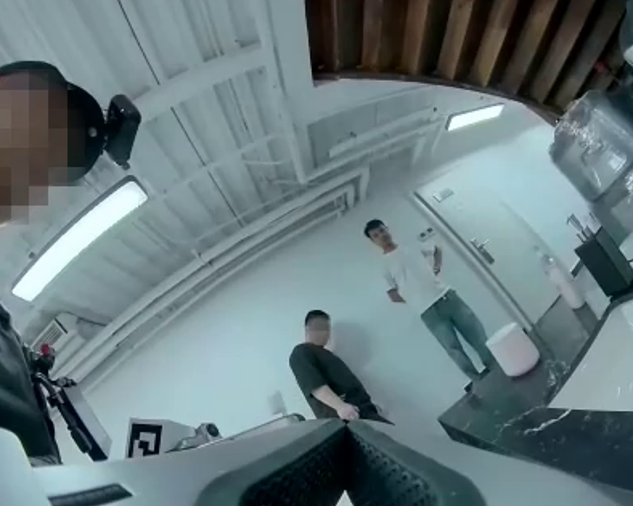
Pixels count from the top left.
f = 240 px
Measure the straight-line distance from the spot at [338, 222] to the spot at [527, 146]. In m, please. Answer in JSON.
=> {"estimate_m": 3.55}
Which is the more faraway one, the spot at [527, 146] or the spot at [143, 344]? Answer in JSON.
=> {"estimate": "spot at [527, 146]"}
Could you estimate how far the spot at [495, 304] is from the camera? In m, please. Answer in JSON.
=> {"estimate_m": 1.94}
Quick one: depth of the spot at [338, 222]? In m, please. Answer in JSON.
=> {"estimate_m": 2.62}
